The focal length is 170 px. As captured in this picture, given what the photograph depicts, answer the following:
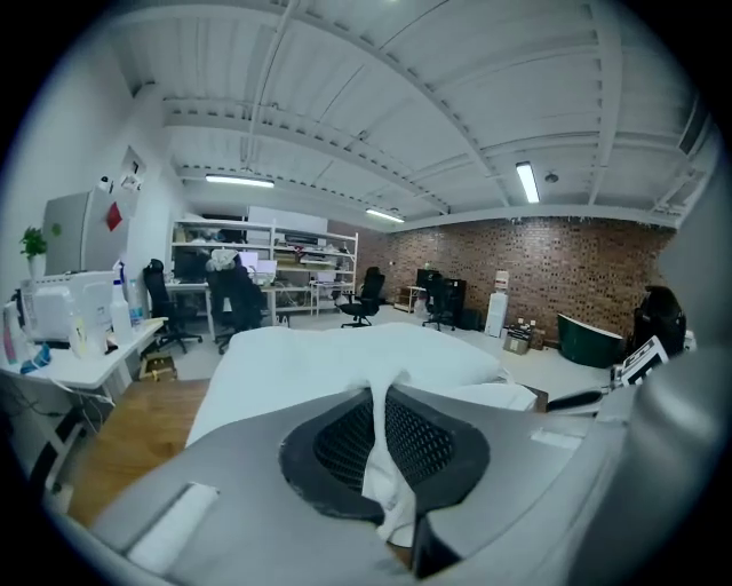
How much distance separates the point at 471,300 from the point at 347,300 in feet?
9.258

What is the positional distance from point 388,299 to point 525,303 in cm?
377.3

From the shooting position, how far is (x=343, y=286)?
3692 millimetres

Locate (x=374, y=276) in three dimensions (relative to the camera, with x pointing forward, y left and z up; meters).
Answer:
(2.784, -0.077, 0.323)

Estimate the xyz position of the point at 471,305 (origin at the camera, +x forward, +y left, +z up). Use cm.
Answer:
(351.7, -227.8, -19.8)

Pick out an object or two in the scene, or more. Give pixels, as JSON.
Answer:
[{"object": "pillow", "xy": [331, 349]}]

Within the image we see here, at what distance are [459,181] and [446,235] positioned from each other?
152.4cm

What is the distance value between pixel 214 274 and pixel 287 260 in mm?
1845

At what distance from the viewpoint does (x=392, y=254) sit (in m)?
5.380

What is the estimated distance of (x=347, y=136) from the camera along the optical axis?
1.794m

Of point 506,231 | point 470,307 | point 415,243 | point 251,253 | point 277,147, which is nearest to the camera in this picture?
point 277,147

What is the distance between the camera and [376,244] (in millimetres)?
5986

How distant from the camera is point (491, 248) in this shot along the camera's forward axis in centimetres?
313.3

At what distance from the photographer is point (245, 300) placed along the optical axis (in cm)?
173.6

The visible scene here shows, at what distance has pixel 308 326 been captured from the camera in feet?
9.426

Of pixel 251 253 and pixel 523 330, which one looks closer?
pixel 523 330

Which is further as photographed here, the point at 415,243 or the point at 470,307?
the point at 415,243

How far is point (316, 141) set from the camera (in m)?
1.818
